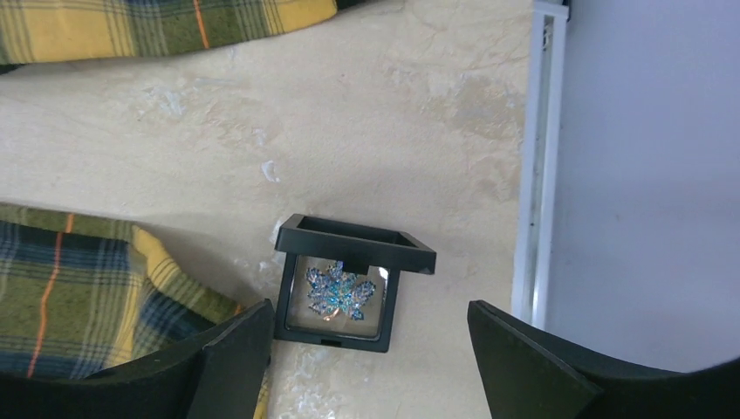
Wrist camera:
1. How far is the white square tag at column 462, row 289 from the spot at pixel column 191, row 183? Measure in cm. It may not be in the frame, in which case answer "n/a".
n/a
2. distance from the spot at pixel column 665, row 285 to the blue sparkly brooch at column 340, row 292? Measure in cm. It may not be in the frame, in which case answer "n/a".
18.0 centimeters
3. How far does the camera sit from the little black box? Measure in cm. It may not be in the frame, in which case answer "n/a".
15.9 centimeters
